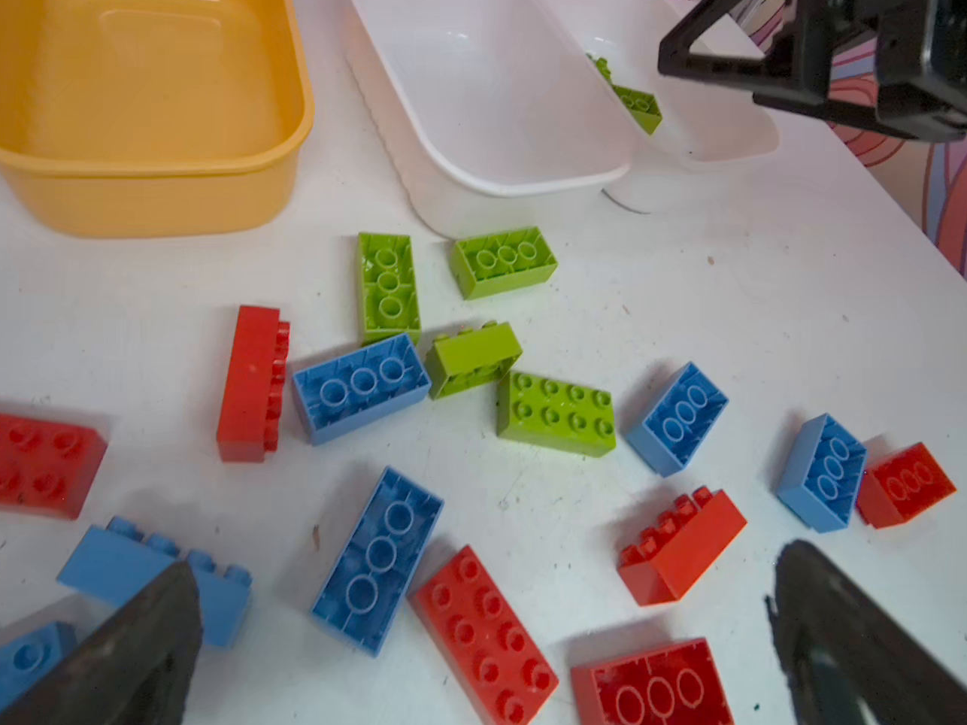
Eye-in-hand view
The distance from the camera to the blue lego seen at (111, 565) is 18.4 centimeters.
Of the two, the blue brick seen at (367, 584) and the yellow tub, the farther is the yellow tub.
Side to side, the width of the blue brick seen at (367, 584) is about 3.2 centimeters.
